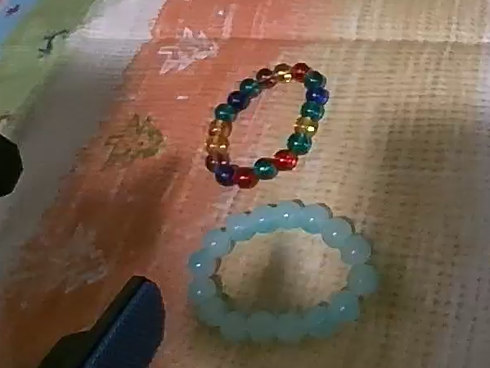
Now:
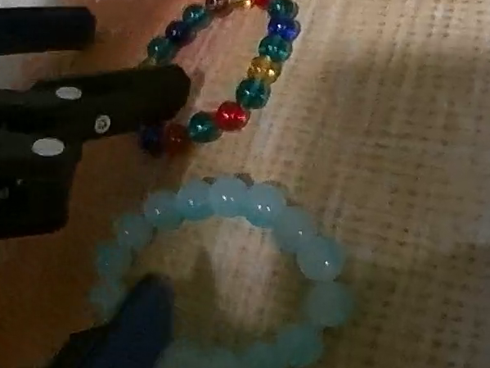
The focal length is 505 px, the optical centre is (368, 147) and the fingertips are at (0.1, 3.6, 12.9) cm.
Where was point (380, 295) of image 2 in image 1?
[396, 272]
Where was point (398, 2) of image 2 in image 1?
[400, 72]
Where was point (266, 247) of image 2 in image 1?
[316, 247]
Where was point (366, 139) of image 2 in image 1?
[381, 171]
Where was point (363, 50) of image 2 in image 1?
[376, 110]
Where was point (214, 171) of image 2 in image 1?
[275, 199]
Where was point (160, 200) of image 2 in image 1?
[237, 220]
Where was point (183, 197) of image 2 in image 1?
[255, 217]
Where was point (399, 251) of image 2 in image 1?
[407, 243]
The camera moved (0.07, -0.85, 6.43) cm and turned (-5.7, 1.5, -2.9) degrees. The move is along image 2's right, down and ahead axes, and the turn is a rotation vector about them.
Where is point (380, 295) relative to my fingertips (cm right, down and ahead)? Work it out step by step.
Match in image 1: (396, 272)
Lens distortion: small
With the camera's turn undone = (396, 272) rotated by (5.7, -1.5, 2.9) degrees = (377, 221)
Shift in y = 221 − 295 = -74 px
Pixels from centre = 221 − 147 = 74 px
Depth = (focal length × move down − pixels from centre × move ahead) / shift = (505 × (-0.85) − 74 × 6.43) / (-74) = (-429.25 − 475.82) / (-74) = -905.07 / (-74) = 12.2 cm
Right of the camera = (x − centre x) × depth / focal length = (380 − 368) × 12.2 / 505 = 0.3 cm
Down from the camera = (y − centre y) × depth / focal length = (295 − 147) × 12.2 / 505 = 3.6 cm
From the fingertips = (right, down, depth) − fingertips = (0.3, 3.6, 12.2) − (0.1, 3.6, 12.9) = (0.2, 0.0, -0.7) cm
Between the fingers? yes
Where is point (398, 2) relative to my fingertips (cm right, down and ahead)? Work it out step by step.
Match in image 1: (400, 72)
Lens distortion: too large to triangulate
Estimated depth ≈ 16.7 cm
Right of the camera ≈ 1.0 cm
Down from the camera ≈ -5.0 cm
From the fingertips = (right, down, depth) − fingertips = (1.0, -5.0, 16.7) − (0.1, 3.6, 12.9) = (0.9, -8.6, 3.8) cm
Between the fingers? no
